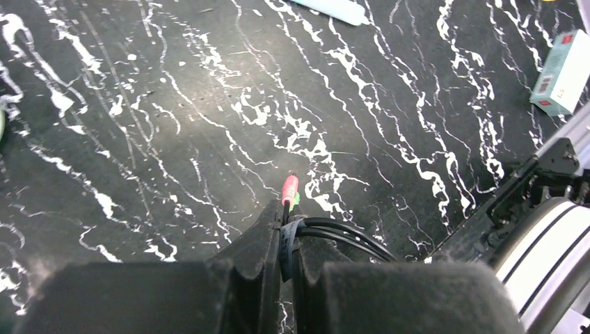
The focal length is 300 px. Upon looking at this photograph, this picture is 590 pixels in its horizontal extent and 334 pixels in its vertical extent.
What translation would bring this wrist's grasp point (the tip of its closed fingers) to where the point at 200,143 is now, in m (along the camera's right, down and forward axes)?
(-0.097, -0.047, 0.188)

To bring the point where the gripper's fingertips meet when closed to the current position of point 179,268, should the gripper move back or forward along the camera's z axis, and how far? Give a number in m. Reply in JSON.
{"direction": "back", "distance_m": 0.116}

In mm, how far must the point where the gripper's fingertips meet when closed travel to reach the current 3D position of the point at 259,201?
220

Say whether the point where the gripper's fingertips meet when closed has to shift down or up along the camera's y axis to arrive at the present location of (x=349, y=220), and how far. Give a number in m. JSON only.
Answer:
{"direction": "down", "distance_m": 0.051}

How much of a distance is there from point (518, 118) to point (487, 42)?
0.135m

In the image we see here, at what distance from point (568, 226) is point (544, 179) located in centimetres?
40.4

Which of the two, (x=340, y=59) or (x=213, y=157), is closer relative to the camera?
(x=213, y=157)

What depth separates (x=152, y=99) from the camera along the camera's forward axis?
12.50 inches

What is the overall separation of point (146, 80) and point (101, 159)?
0.095 metres

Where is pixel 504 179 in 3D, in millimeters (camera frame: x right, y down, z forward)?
(349, 16, 482)

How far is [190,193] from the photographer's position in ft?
1.119

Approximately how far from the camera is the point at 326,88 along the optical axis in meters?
0.373

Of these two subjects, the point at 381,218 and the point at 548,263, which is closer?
the point at 548,263

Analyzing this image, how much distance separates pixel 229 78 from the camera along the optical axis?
13.30 inches

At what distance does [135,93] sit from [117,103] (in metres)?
0.020

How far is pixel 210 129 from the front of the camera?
339 mm

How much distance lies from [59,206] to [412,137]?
43.1cm

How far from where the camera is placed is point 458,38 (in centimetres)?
42.1

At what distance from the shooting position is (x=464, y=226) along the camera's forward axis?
18.51 inches

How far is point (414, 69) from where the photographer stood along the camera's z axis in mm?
406

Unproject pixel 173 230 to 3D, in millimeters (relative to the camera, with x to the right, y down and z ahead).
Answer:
(-132, 69, 340)

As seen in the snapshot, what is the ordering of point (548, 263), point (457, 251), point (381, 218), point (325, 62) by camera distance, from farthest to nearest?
point (457, 251), point (381, 218), point (325, 62), point (548, 263)

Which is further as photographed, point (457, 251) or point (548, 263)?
point (457, 251)

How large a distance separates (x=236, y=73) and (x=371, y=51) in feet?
0.582

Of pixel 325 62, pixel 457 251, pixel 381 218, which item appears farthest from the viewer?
pixel 457 251

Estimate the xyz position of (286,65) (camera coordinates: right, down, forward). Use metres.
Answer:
(-0.003, -0.124, 0.355)

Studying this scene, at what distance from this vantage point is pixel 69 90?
11.60 inches
